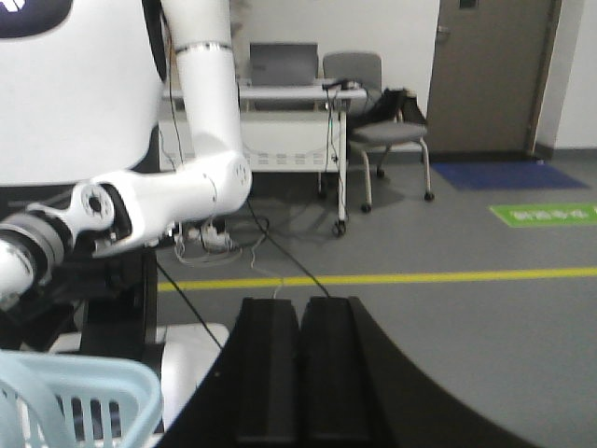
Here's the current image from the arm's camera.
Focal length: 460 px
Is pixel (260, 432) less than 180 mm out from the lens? Yes
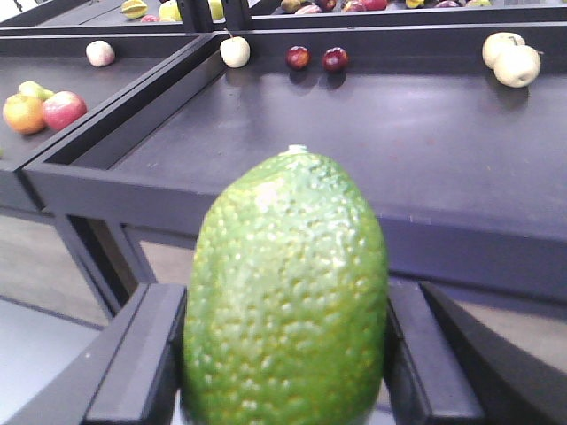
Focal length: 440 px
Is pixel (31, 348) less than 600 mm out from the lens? No
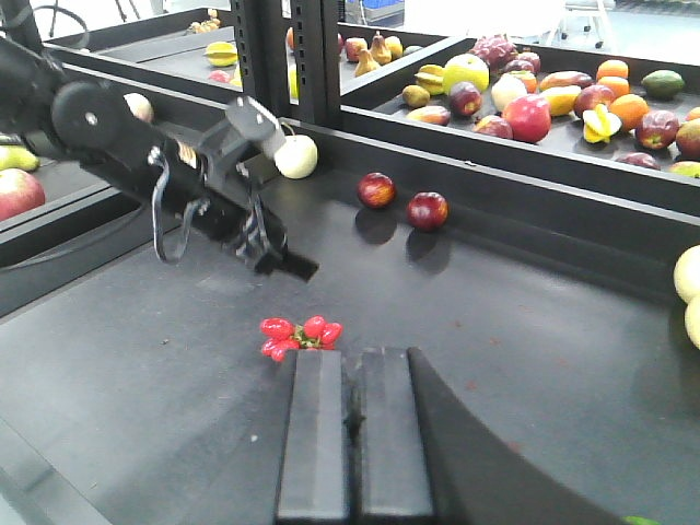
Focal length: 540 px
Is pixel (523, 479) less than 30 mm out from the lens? No
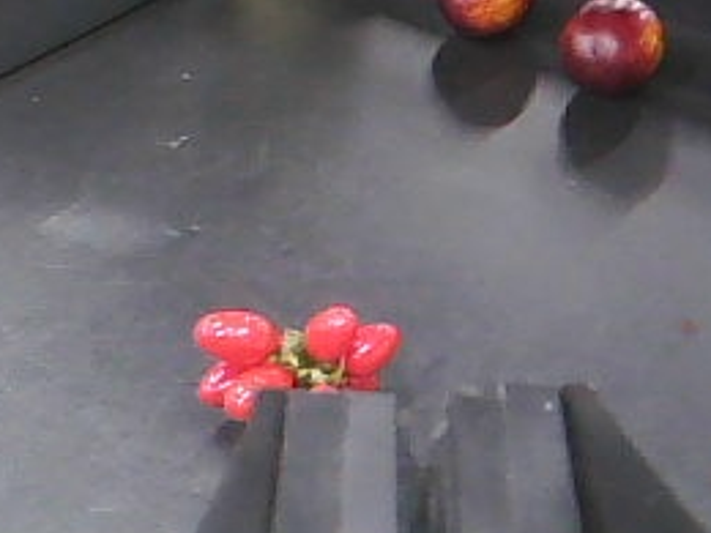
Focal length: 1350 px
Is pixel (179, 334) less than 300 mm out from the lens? No
